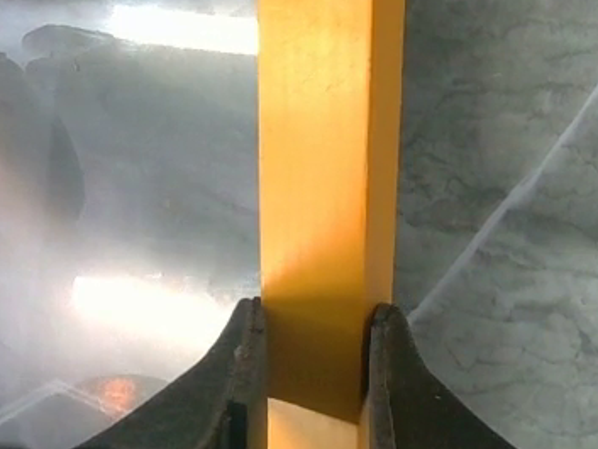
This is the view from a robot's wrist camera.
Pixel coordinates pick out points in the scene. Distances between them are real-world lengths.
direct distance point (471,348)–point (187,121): 92 millimeters.
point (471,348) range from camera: 188 millimeters.
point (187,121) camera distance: 180 millimeters.
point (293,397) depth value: 137 millimeters.
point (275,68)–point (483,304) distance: 91 millimeters.
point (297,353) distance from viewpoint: 135 millimeters.
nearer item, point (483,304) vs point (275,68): Point (275,68).
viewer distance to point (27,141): 200 millimeters.
